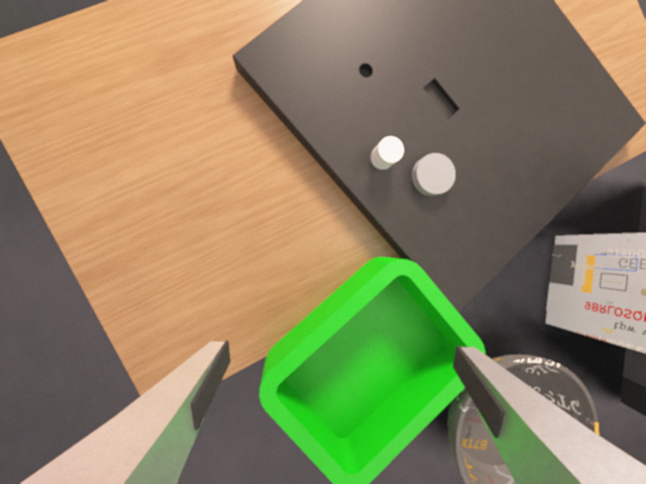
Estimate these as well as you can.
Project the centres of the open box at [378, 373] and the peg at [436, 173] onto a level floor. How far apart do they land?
11.2 cm
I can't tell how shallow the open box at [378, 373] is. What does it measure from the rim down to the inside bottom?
2.6 cm
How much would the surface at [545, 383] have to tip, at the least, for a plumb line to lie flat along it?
37°
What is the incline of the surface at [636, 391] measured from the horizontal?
74°
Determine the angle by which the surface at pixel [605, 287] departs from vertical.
0°
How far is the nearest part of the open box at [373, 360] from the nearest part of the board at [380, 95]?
0.5 cm
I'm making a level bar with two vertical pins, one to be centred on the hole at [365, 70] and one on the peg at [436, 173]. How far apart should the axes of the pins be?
7.2 cm
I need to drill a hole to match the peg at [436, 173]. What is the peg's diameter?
2.3 cm
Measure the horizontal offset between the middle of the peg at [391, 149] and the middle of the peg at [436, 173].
3.1 cm
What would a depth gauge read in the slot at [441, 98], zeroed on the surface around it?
0.4 cm
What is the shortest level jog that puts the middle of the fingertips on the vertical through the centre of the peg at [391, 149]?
10.1 cm
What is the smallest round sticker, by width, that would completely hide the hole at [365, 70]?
0.8 cm
